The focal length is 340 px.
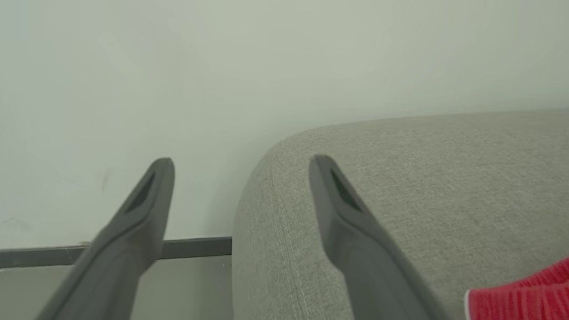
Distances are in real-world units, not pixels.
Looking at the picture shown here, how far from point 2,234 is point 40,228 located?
0.235 feet

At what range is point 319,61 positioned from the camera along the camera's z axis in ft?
1.399

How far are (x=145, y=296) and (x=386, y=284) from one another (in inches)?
22.26

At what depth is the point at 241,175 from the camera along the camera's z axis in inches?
20.38

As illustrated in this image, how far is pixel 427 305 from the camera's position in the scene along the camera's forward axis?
0.066 metres

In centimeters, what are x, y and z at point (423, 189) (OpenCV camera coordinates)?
(9.0, 1.9, 24.6)

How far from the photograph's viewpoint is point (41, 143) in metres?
0.427

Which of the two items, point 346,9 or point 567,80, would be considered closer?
point 346,9

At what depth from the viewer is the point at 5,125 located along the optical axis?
1.317ft

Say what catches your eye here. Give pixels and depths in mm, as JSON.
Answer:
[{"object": "pale wall", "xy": [126, 46], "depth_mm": 373}]

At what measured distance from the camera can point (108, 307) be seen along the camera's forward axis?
62mm

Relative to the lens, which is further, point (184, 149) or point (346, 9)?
point (184, 149)

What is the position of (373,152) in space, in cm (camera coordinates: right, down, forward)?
(6.9, -0.7, 28.7)

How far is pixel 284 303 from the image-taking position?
0.211 metres

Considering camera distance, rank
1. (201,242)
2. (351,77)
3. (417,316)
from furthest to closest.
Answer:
(201,242)
(351,77)
(417,316)

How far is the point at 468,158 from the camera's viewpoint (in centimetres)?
27.1

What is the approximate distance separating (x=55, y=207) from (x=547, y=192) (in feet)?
1.921

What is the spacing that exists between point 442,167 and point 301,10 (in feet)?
0.750
